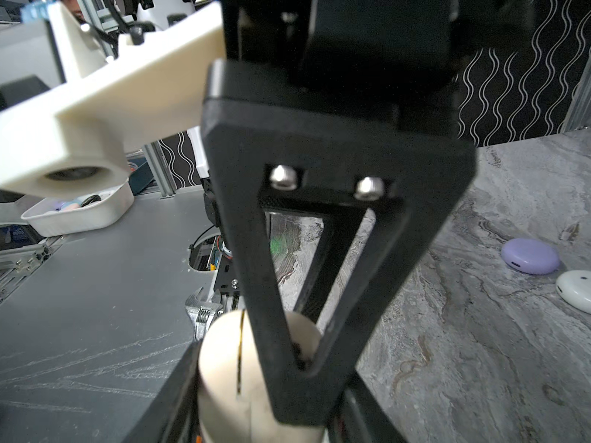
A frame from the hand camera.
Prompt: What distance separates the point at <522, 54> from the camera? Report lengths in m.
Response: 0.598

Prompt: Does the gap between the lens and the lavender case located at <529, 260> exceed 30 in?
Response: No.

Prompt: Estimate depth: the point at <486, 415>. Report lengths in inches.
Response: 9.2

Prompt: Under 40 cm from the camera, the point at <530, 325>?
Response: Yes.

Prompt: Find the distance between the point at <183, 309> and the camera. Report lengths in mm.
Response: 337

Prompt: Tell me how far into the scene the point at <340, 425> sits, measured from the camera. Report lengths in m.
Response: 0.079

